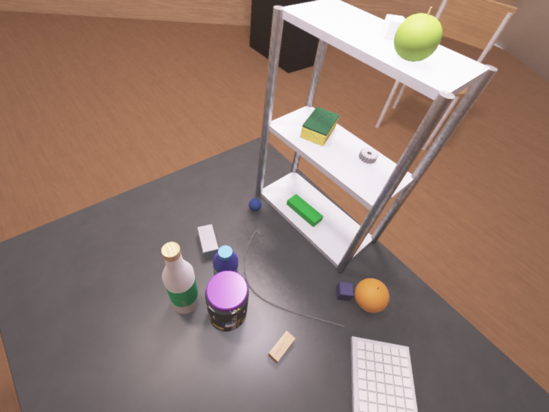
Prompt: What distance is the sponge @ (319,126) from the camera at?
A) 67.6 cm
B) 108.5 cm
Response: A

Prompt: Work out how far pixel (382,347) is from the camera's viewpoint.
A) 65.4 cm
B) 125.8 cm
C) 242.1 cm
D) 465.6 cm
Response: A

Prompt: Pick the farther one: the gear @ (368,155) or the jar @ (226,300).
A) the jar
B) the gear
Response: B

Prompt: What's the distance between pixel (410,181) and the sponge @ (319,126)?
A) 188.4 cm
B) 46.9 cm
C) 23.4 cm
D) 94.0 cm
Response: C

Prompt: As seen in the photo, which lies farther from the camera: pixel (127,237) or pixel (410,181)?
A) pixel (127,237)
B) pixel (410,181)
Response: A

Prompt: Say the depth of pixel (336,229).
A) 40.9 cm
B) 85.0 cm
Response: B

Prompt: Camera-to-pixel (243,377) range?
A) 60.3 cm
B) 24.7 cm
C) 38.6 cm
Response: A

